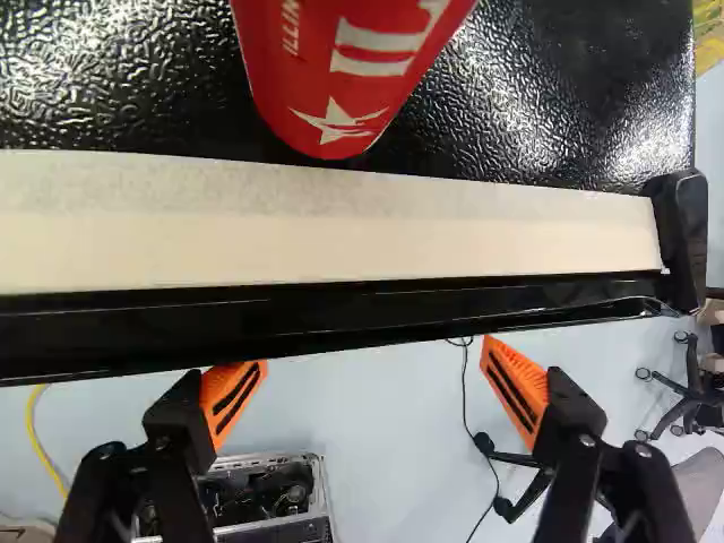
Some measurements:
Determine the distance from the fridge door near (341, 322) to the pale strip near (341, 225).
about 0.047 metres
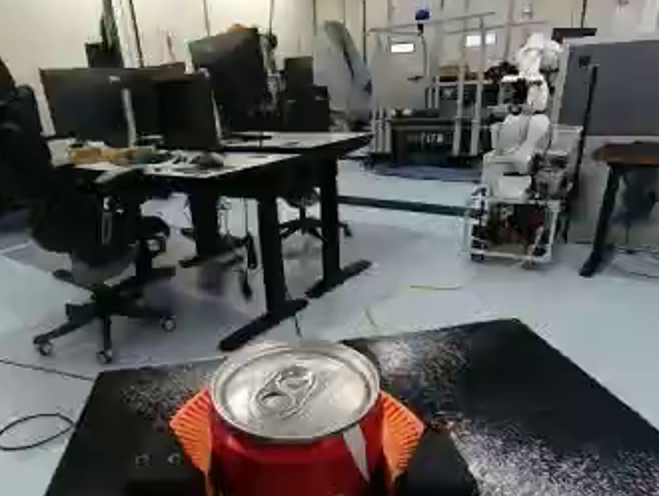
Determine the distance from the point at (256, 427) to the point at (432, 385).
about 0.342 metres
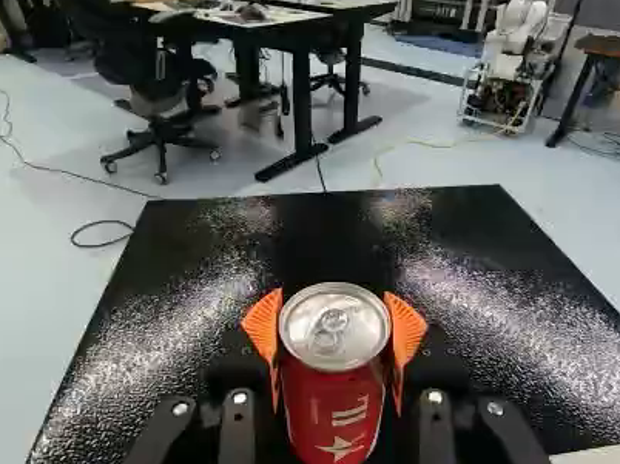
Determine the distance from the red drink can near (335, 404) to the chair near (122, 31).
about 1.969 metres
